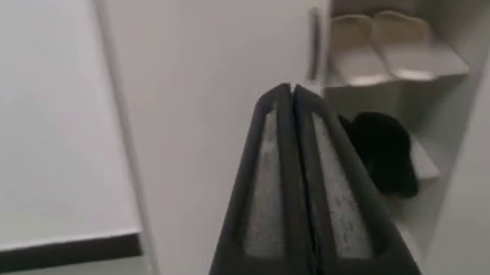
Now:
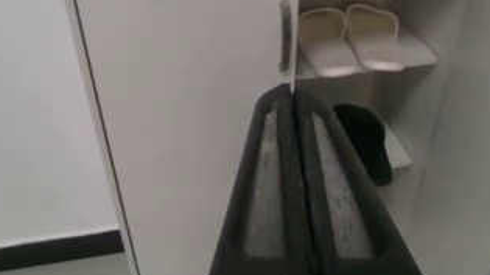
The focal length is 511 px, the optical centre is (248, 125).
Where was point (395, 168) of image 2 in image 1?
[421, 179]
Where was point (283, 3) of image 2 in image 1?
[313, 11]
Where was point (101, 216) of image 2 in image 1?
[123, 219]
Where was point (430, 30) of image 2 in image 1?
[463, 38]
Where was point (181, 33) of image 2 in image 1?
[207, 39]
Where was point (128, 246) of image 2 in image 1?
[148, 248]
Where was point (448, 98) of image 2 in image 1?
[481, 110]
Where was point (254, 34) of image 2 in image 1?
[282, 42]
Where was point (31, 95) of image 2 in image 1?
[55, 97]
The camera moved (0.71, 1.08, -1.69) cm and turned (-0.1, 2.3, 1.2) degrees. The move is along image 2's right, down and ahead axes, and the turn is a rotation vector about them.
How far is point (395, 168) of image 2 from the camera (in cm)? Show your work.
Match in image 1: (421, 179)
Lens distortion: small
Corrected for the turn = (421, 179) rotated by (0.1, -2.3, -1.2) degrees = (399, 174)
Parallax in y = 174 - 168 = 6 px, too small to triangulate
Depth by eye ≈ 100.5 cm
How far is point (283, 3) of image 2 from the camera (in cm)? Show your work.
Match in image 1: (313, 11)
Lens distortion: small
Corrected for the turn = (313, 11) rotated by (0.1, -2.3, -1.2) degrees = (290, 9)
Parallax in x = 290 - 283 = 7 px, too small to triangulate
Depth by eye ≈ 64.4 cm
